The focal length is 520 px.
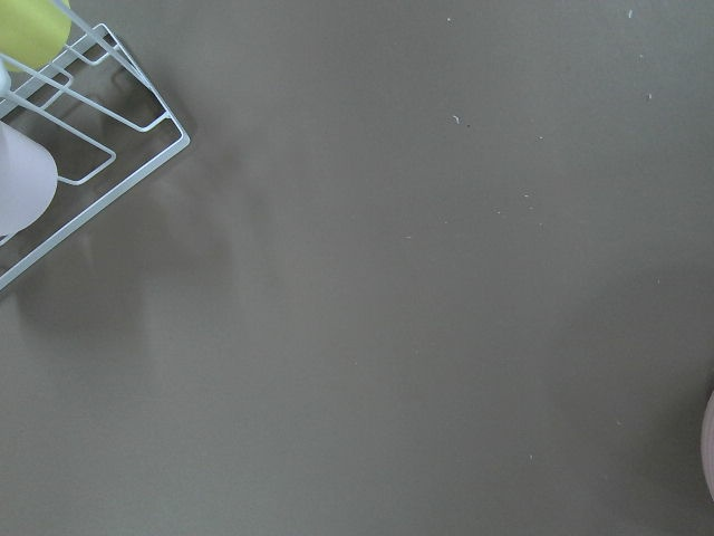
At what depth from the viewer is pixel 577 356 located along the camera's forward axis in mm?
401

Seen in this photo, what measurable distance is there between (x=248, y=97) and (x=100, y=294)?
207 millimetres

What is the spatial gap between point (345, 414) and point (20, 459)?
276 millimetres

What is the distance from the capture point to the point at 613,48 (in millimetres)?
418

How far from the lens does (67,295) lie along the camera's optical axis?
44.0 centimetres

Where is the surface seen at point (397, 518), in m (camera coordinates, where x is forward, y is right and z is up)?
(0.402, 0.031, -0.192)

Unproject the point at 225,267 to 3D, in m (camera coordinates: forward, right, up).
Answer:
(0.430, -0.109, 0.003)

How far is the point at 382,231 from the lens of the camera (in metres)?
0.42

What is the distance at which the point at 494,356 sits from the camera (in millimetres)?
406

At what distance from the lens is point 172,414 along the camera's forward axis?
1.389ft

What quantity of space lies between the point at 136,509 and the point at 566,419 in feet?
1.15

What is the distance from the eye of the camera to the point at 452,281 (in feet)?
1.36

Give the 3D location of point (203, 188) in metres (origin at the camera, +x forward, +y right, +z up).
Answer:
(0.438, -0.130, 0.070)

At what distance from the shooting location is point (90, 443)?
427 mm

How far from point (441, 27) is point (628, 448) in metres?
0.37

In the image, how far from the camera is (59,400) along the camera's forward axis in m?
0.43

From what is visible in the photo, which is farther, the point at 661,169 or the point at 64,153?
the point at 64,153

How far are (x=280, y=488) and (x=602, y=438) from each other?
0.25 metres

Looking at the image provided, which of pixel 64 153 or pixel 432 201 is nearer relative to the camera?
pixel 432 201

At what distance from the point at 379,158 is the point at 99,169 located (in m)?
0.24
